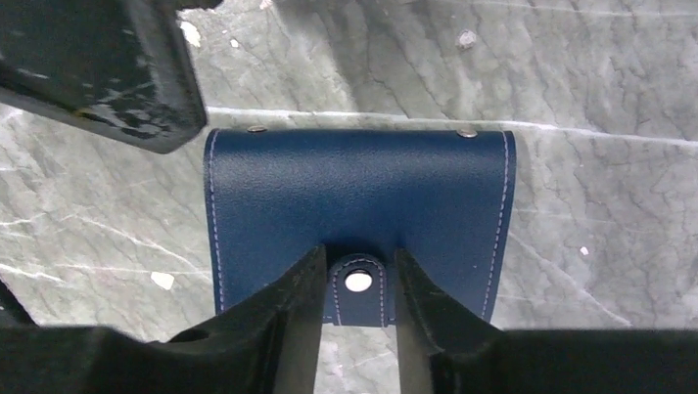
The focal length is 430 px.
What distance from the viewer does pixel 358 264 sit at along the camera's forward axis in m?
0.15

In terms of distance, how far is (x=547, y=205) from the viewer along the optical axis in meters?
0.16

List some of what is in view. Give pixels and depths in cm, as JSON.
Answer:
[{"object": "tabletop", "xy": [637, 68], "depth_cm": 14.0}, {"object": "card holder", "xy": [358, 201], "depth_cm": 14.5}]

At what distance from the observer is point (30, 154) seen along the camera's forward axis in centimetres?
17.5

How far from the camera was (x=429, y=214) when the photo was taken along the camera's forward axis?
0.475 ft

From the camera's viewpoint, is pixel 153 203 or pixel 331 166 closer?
pixel 331 166

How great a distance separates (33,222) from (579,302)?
0.24 meters

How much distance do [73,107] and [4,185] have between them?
14.9cm

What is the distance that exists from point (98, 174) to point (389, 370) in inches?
6.06

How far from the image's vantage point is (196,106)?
0.246ft

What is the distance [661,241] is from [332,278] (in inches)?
5.28

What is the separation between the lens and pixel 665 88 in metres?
0.14

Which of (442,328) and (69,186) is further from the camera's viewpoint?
(69,186)

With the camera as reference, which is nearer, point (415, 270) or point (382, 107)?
point (415, 270)

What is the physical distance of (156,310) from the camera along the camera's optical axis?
20.1cm

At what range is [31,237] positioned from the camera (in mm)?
191

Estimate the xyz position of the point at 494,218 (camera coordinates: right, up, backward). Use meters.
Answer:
(0.051, -0.007, -0.144)

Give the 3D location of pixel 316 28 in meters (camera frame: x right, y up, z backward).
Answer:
(-0.011, 0.057, -0.146)
